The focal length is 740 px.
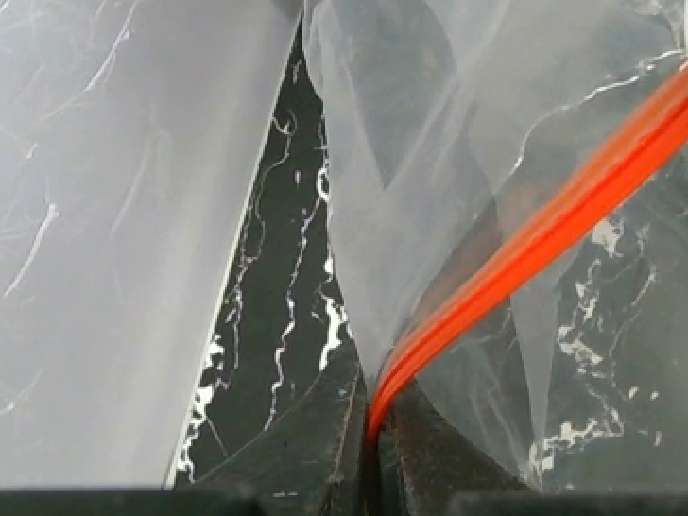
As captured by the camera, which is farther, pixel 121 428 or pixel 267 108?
pixel 267 108

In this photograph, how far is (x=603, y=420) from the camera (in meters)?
0.418

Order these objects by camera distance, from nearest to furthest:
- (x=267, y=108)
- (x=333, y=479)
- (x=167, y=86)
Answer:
(x=333, y=479), (x=167, y=86), (x=267, y=108)

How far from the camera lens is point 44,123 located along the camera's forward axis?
43.0 centimetres

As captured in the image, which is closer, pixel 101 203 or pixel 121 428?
pixel 101 203

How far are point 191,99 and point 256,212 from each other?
0.304ft

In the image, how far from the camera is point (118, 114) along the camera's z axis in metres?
0.476

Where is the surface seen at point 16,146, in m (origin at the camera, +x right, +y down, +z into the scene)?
(-0.181, -0.062, 0.417)

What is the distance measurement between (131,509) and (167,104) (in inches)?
19.85

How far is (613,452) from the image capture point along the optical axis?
411 mm

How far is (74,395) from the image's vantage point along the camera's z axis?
487mm

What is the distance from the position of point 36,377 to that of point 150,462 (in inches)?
4.58

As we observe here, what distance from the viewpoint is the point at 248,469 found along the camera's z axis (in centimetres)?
8.3

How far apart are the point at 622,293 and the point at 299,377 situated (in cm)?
21.9

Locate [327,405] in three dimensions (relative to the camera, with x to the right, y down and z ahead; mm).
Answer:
(-2, 21, 106)

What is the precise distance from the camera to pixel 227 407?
52.8 centimetres

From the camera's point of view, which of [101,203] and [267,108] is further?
[267,108]

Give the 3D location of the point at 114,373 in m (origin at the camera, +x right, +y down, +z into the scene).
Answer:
(-0.156, 0.079, 0.513)

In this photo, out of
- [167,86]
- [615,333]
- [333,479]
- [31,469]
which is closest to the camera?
[333,479]

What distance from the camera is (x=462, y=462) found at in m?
0.084

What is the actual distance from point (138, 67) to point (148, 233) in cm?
11.1

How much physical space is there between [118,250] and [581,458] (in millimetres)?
319

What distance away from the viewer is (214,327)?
548 mm
